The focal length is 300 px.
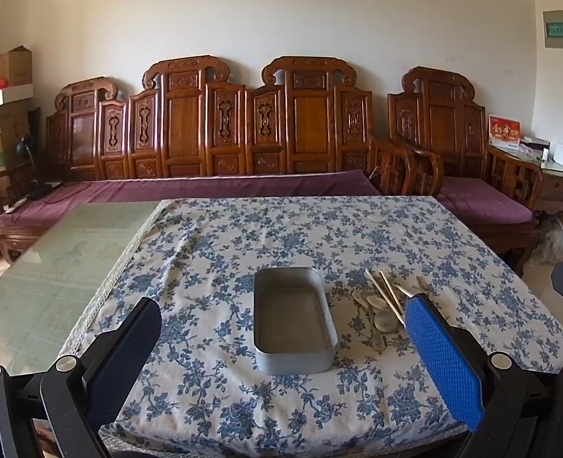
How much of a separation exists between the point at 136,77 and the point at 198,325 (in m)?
1.635

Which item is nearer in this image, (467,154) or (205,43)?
(205,43)

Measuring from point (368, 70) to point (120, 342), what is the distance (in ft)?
5.933

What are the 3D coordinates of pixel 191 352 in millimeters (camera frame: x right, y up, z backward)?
(-146, -202, -450)

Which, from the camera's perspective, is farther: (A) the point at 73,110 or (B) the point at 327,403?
(A) the point at 73,110

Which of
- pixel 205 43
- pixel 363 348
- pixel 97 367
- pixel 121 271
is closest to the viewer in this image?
pixel 97 367

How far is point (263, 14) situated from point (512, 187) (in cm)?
170.9

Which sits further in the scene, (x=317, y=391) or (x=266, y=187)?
(x=266, y=187)

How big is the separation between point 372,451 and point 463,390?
402mm

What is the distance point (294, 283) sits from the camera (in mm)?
593

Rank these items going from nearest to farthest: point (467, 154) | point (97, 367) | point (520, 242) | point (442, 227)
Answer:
point (97, 367), point (442, 227), point (520, 242), point (467, 154)

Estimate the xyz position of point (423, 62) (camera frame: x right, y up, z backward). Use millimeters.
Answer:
(857, 992, -1485)

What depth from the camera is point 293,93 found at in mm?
1536

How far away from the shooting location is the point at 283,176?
1.574 meters

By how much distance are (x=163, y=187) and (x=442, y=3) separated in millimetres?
2004

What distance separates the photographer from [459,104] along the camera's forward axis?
152.7 centimetres

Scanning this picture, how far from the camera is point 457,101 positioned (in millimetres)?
1523

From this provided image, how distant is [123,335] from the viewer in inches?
3.41

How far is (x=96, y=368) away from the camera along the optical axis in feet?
0.229

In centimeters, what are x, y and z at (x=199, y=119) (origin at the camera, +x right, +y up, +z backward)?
(-46.0, 60.1, -156.6)

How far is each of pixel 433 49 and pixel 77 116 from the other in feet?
7.495

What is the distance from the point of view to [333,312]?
0.543 metres

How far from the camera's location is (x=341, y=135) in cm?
159.6
